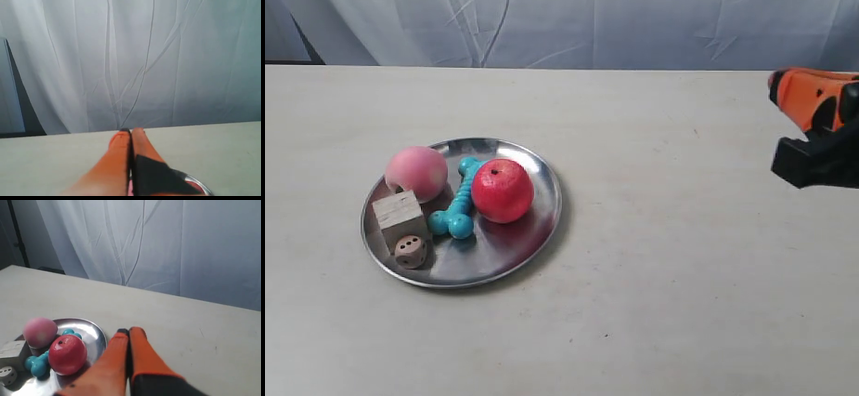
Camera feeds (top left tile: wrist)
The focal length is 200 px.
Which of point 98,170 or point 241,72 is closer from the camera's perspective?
point 98,170

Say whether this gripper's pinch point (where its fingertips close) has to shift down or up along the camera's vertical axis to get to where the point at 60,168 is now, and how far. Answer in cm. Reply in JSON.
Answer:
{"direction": "down", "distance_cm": 21.2}

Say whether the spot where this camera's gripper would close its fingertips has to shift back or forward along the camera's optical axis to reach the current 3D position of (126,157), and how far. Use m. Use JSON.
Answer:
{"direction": "back", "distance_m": 0.034}

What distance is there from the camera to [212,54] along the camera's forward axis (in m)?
0.879

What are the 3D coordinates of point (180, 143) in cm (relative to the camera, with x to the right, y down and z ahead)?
(18.8, 20.4, 75.0)

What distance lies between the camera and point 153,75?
0.895 metres

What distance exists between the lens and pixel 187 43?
85.0cm

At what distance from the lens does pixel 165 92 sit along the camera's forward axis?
93.7 cm

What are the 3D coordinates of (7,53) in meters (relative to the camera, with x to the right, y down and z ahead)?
(-0.587, -0.171, 0.975)

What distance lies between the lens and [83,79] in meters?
0.869

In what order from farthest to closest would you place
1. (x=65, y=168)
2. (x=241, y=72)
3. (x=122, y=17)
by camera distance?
(x=241, y=72) > (x=122, y=17) > (x=65, y=168)

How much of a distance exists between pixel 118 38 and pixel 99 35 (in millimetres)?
77

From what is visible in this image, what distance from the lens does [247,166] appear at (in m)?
0.649

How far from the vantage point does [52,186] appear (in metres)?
0.558

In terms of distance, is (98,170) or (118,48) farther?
(118,48)

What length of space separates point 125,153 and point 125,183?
0.070 ft

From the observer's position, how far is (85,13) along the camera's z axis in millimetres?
760

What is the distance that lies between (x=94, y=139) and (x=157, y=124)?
376mm

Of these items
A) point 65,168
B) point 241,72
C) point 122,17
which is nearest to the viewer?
point 65,168

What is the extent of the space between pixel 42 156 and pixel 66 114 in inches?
11.26

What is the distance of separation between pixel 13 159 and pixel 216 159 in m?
0.663

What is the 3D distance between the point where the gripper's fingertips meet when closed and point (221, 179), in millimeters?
592

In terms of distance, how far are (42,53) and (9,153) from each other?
0.383m

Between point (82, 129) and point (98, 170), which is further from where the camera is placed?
point (82, 129)

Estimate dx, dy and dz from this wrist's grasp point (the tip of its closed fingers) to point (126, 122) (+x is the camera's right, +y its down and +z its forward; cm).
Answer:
(-1.9, 13.4, 86.7)

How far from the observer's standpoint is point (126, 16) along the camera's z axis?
2.558ft

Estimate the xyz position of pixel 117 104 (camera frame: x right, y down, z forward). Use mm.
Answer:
(-57, 74, 941)
